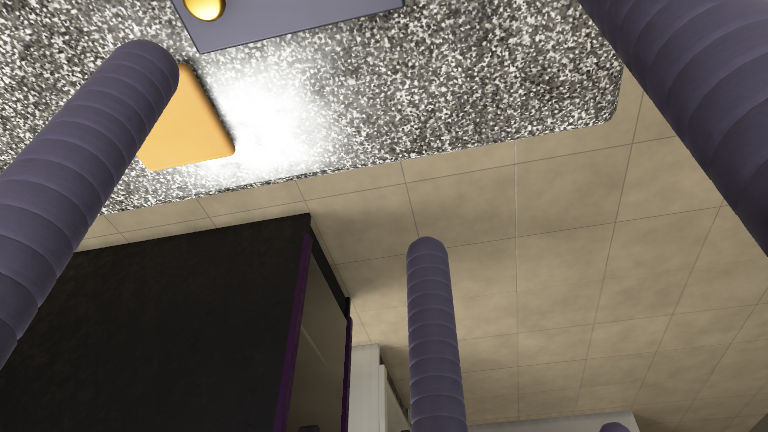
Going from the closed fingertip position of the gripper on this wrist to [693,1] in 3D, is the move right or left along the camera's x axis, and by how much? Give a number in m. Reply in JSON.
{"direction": "right", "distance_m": 0.041}

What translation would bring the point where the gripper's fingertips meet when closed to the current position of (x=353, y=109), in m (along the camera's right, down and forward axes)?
(-0.026, -0.059, 0.246)

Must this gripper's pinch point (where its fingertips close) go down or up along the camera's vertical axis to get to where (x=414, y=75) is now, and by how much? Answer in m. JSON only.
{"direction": "up", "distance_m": 0.082}

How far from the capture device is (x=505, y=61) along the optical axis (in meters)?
0.354

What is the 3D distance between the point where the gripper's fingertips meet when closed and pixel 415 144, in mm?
276

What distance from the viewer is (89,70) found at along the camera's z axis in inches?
13.97

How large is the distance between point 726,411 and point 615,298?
198.1 cm

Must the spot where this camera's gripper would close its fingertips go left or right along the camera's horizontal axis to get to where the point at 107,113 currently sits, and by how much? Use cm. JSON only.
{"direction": "left", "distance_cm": 5.9}

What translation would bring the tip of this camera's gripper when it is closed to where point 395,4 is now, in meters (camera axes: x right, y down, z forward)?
(0.009, -0.115, 0.172)

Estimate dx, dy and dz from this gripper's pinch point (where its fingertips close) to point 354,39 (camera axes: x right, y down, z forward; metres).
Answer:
(-0.022, -0.103, 0.203)

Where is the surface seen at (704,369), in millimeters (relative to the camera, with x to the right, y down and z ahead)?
(1998, 957, 2744)

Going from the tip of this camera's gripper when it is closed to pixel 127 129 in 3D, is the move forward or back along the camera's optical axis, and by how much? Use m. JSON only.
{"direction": "back", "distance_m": 0.039}

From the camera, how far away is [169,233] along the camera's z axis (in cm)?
182.5

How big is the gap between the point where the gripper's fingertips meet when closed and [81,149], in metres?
0.080

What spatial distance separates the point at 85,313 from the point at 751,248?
2.739 metres

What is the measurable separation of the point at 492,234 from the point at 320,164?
1523 millimetres

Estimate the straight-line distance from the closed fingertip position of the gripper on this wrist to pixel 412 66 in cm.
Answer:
23.7

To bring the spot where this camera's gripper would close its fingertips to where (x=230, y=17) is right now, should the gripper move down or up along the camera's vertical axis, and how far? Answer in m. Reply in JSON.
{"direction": "up", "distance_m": 0.108}

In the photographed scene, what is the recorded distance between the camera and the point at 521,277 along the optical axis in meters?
2.062

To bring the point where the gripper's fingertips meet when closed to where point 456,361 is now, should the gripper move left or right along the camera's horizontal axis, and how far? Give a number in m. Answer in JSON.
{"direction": "right", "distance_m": 0.024}
